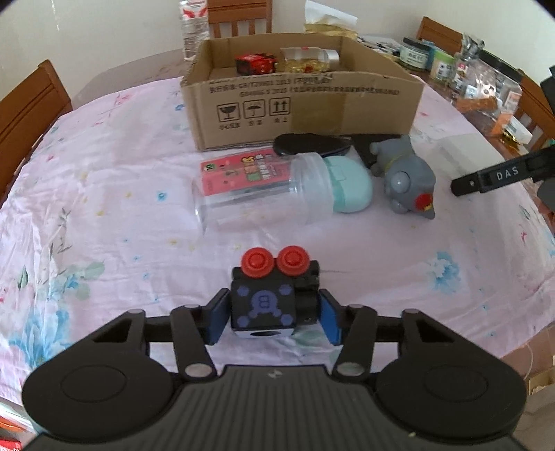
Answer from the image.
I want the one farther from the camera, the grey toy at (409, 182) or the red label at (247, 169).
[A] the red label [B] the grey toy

[A]

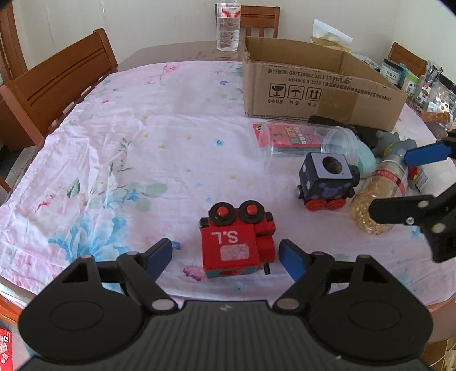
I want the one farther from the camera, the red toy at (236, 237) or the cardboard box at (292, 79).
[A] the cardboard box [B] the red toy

[A]

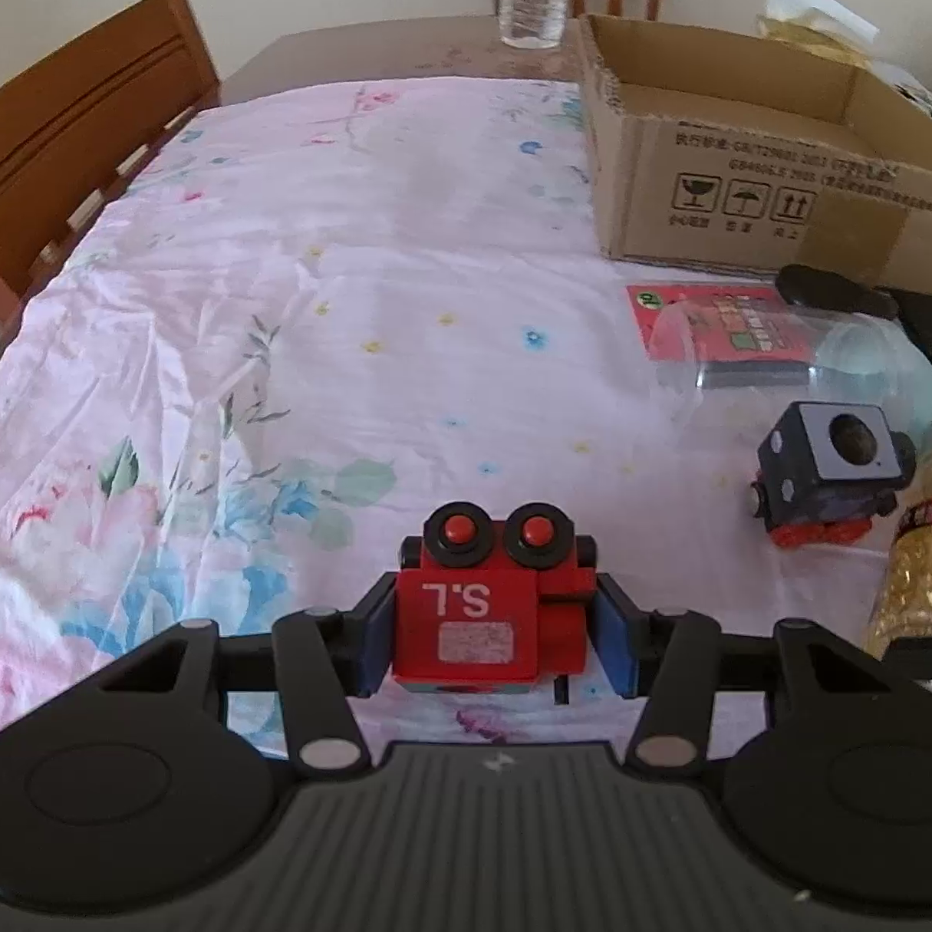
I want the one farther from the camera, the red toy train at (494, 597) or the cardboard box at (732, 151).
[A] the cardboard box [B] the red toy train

[A]

